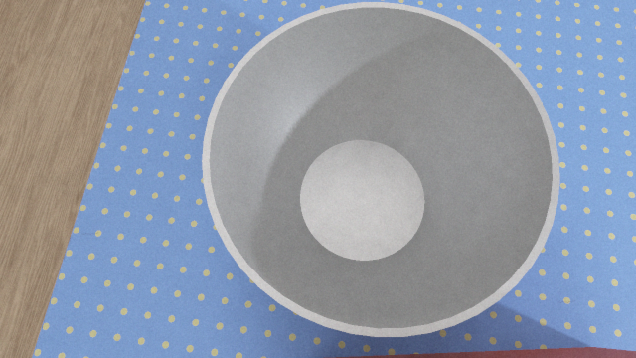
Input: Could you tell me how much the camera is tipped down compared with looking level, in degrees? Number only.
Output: 72
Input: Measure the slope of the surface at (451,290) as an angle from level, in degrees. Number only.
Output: 70
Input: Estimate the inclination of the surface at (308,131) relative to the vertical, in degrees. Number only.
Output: 33
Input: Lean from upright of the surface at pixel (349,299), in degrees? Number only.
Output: 25
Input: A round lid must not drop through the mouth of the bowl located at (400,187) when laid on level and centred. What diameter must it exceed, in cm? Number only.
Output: 16.3
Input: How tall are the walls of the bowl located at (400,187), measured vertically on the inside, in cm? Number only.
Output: 8.8
